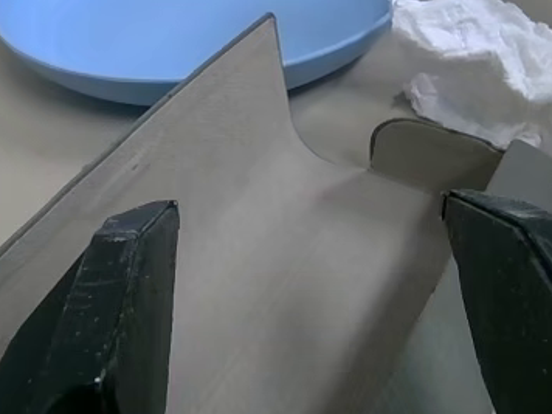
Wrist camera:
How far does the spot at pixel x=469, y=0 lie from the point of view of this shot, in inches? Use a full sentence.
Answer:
The spot at pixel x=469, y=0 sits 8.1 inches from the camera.
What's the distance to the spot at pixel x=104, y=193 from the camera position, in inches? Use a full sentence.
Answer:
Measured from the camera, the spot at pixel x=104, y=193 is 5.3 inches away.
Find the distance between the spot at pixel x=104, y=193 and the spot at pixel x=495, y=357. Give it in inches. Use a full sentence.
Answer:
Measured in 3D, the distance from the spot at pixel x=104, y=193 to the spot at pixel x=495, y=357 is 3.4 inches.
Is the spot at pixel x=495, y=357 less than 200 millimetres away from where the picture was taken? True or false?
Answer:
true
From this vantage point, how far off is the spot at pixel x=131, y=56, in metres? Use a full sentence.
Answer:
From the viewpoint of this photo, the spot at pixel x=131, y=56 is 0.260 metres away.
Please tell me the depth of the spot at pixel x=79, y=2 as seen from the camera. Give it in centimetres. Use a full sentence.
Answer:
The z-distance from the camera to the spot at pixel x=79, y=2 is 29.0 centimetres.
